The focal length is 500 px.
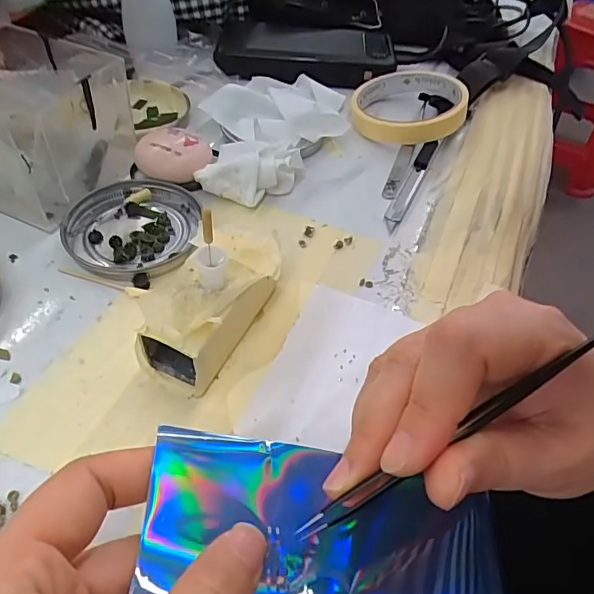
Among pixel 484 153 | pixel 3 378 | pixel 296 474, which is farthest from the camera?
pixel 484 153

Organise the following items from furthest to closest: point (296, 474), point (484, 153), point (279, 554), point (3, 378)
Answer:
point (484, 153) → point (3, 378) → point (296, 474) → point (279, 554)

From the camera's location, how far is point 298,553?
0.16 meters

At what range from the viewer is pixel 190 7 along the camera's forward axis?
0.43 meters

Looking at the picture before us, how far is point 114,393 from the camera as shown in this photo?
0.23 metres

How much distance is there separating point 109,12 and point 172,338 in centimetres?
37.3

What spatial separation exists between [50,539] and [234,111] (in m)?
0.34

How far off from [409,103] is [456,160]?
0.08 metres

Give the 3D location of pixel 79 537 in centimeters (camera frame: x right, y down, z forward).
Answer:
(-5.9, 6.5, 13.4)

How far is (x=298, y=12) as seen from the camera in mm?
480

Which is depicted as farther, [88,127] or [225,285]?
[88,127]

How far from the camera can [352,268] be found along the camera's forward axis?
0.29 m

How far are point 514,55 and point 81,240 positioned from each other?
393 millimetres

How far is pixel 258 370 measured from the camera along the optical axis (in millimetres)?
236

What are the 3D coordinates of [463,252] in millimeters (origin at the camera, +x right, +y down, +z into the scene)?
(101, -27, 301)

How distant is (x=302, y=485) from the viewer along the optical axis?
0.17m

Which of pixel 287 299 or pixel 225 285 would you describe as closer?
pixel 225 285

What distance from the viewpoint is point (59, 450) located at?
0.21m

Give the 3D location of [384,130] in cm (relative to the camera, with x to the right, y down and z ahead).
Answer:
(6.4, -12.2, 36.3)

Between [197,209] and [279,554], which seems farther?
[197,209]

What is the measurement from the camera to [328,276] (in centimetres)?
28.3

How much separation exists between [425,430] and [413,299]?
14.2cm

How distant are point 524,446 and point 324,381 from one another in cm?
10.0
